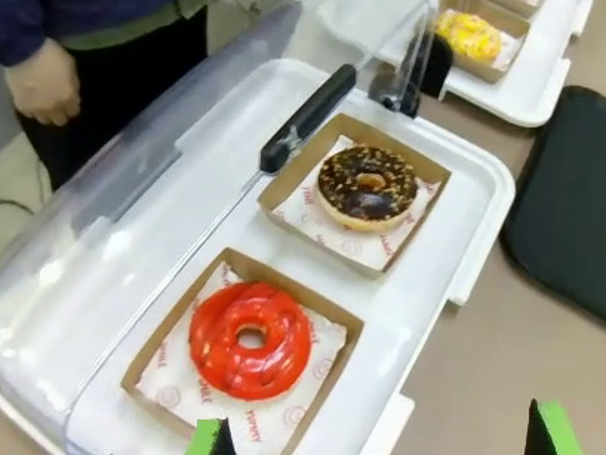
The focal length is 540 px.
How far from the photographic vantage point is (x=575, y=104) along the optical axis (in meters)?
0.638

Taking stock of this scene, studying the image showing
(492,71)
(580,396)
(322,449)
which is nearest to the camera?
(322,449)

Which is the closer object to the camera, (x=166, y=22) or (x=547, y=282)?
(x=547, y=282)

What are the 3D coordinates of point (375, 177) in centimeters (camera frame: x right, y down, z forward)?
(6.7, -4.7, 49.7)

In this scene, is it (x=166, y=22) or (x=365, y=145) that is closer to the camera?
(x=365, y=145)

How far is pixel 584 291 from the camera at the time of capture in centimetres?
47.7

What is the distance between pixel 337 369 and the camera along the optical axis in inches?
15.75

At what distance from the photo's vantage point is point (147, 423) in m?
0.371

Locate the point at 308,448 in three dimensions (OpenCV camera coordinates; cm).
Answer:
(0.3, 16.2, 37.3)

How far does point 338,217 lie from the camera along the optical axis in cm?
47.1

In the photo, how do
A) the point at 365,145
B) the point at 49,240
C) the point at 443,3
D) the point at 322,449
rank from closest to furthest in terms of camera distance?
the point at 49,240
the point at 322,449
the point at 365,145
the point at 443,3

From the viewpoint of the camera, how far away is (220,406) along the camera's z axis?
38.2 centimetres

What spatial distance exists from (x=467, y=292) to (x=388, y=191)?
0.114 metres

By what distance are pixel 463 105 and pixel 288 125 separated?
39.3 centimetres

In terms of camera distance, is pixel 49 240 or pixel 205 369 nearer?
pixel 49 240

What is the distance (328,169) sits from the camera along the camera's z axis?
49.3cm

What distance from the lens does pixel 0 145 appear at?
5.671 feet

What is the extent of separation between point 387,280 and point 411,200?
76mm

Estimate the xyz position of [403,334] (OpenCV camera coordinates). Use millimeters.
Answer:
(83, 88, 432)

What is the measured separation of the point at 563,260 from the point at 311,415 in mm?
300

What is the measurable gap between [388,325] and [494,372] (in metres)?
0.101

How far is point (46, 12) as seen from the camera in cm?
59.8

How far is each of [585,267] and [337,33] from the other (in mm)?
339
